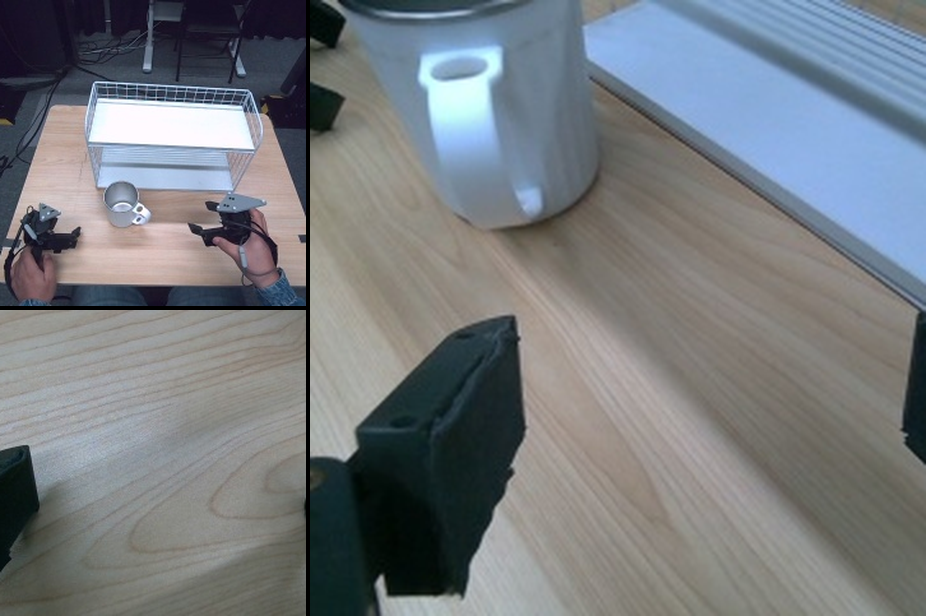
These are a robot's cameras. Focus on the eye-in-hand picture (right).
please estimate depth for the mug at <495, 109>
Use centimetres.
That's 18.6 centimetres.

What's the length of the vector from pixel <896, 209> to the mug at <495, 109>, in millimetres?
About 171 millimetres, straight-line.

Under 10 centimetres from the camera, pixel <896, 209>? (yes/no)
No.

